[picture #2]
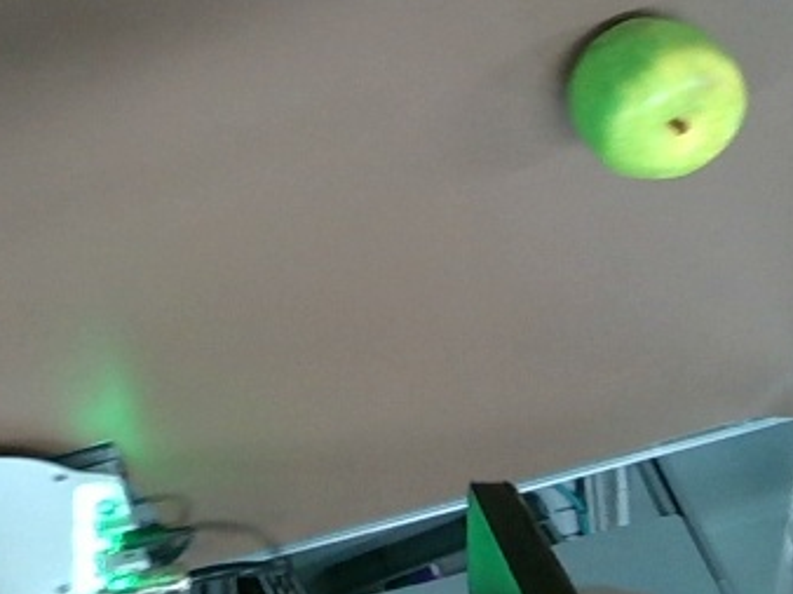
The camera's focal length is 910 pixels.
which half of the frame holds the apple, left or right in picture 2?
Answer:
right
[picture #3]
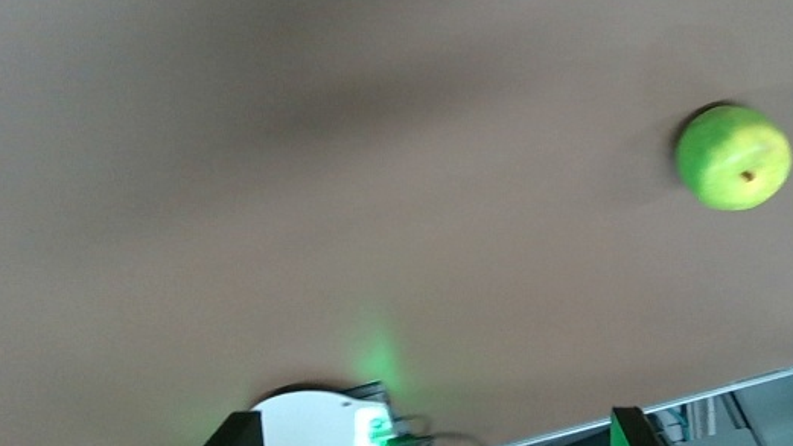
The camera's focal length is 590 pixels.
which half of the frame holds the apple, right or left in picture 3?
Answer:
right
